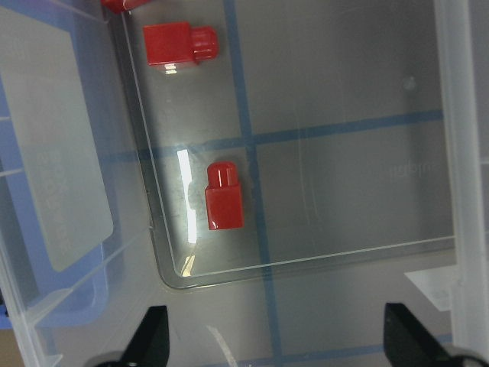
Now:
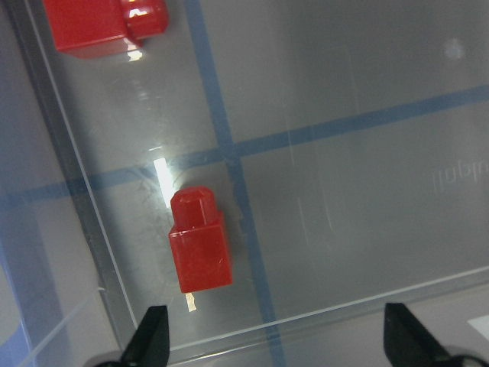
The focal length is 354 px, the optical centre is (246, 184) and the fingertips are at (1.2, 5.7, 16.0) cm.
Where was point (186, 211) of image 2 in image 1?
[217, 176]
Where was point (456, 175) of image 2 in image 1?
[406, 171]
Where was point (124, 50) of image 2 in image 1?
[186, 66]
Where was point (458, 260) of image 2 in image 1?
[405, 232]
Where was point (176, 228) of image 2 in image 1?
[209, 187]
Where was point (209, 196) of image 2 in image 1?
[233, 168]
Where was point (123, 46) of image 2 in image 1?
[187, 65]
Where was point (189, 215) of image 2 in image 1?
[219, 178]
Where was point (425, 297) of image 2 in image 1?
[380, 258]
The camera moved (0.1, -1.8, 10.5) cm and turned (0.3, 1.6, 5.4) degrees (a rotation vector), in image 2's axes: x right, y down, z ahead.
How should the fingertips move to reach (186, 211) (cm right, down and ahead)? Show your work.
Match in image 1: (217, 176)
Lens distortion: small
Corrected for the turn = (217, 176) rotated by (-0.3, -1.6, -5.4) degrees = (207, 181)
Disparity in y = 181 - 211 = -30 px
Pixels from centre = 181 - 184 = -3 px
Depth = (focal length * move down - pixels from centre * move ahead) / disparity = (354 * (-1.8) - (-3) * 10.5) / (-30) = (-637.2 - (-31.5)) / (-30) = -605.7 / (-30) = 20.2 cm
Right of the camera = (x - centre x) * depth / focal length = (186 - 246) * 20.2 / 354 = -3.4 cm
Down from the camera = (y - centre y) * depth / focal length = (211 - 184) * 20.2 / 354 = 1.5 cm
Offset = (right, down, depth) - fingertips = (-3.4, 1.5, 20.2) - (1.2, 5.7, 16.0) = (-4.6, -4.2, 4.2) cm
Between the fingers? no
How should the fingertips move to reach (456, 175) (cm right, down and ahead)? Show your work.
Match in image 1: (406, 171)
Lens distortion: small
Corrected for the turn = (406, 171) rotated by (-0.3, -1.6, -5.4) degrees = (392, 159)
Disparity in x = 392 - 456 = -64 px
Pixels from centre = 392 - 246 = 146 px
Depth = (focal length * move right - pixels from centre * move ahead) / disparity = (354 * 0.1 - 146 * 10.5) / (-64) = (35.4 - 1533) / (-64) = -1497.6 / (-64) = 23.4 cm
Right of the camera = (x - centre x) * depth / focal length = (456 - 246) * 23.4 / 354 = 13.9 cm
Down from the camera = (y - centre y) * depth / focal length = (175 - 184) * 23.4 / 354 = -0.6 cm
Offset = (right, down, depth) - fingertips = (13.9, -0.6, 23.4) - (1.2, 5.7, 16.0) = (12.7, -6.3, 7.4) cm
Between the fingers? no
